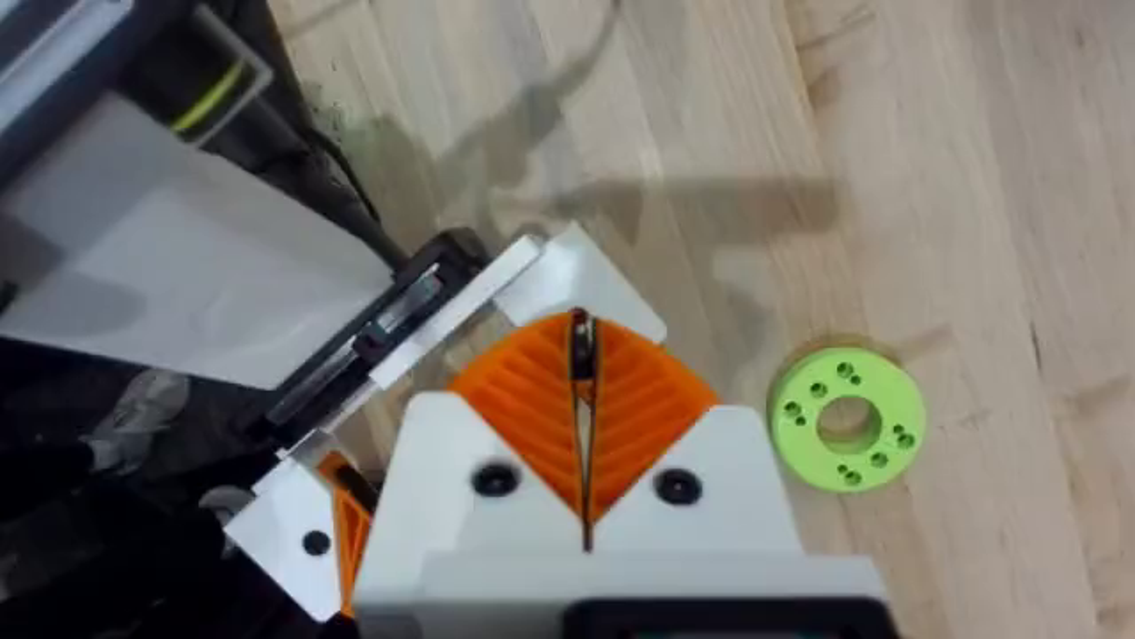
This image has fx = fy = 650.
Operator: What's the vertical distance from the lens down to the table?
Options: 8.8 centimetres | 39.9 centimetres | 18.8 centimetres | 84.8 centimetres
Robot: 39.9 centimetres
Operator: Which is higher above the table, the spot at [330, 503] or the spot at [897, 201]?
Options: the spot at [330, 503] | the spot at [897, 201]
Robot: the spot at [330, 503]
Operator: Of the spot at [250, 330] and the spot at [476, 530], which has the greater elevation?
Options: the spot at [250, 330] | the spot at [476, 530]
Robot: the spot at [476, 530]
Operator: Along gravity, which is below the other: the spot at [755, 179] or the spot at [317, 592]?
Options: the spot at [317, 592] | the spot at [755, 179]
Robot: the spot at [755, 179]
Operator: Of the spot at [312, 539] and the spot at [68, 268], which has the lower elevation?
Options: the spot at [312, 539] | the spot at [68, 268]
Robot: the spot at [312, 539]
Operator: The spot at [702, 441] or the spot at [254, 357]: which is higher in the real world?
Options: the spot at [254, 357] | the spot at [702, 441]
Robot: the spot at [702, 441]
